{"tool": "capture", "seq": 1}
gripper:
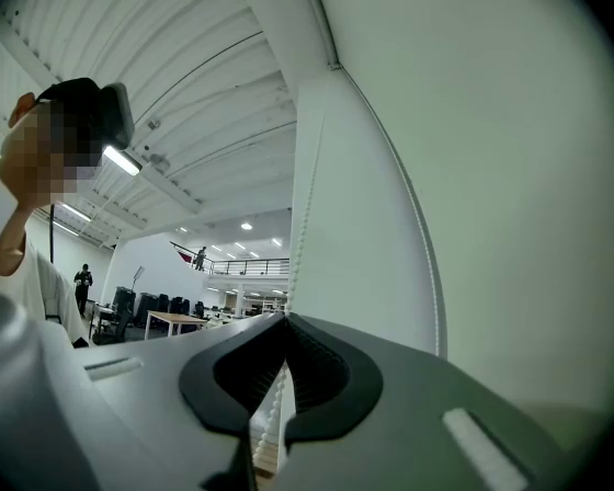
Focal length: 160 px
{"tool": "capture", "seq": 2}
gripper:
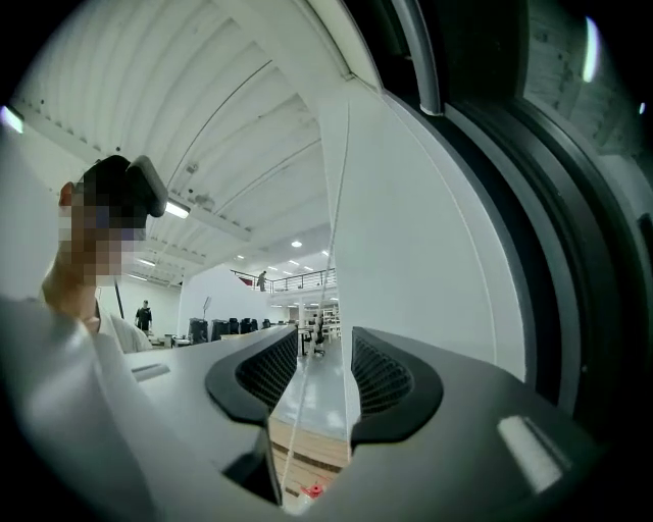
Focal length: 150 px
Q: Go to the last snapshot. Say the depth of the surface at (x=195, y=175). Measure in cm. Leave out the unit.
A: 118
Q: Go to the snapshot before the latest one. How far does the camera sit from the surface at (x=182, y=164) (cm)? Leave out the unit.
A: 140
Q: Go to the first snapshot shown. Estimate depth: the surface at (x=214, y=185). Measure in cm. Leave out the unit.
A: 175
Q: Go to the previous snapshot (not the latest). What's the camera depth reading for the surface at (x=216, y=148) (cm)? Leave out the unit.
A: 129
